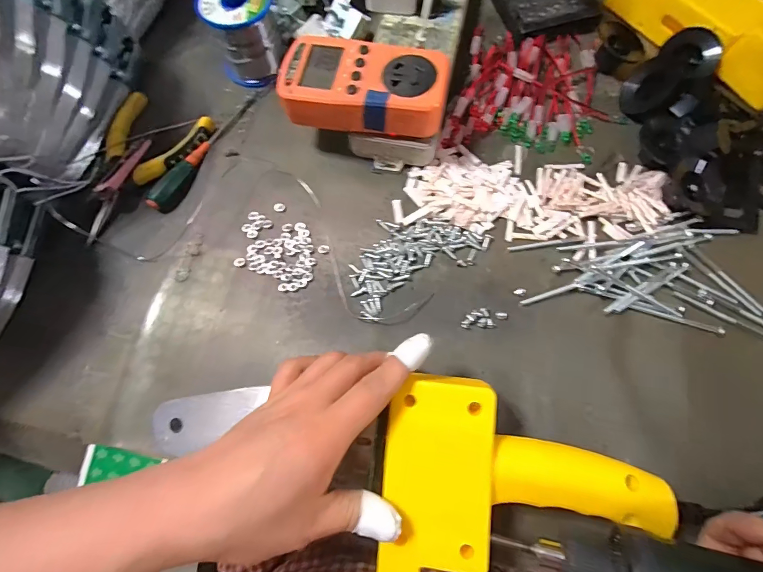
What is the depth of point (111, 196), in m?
0.32
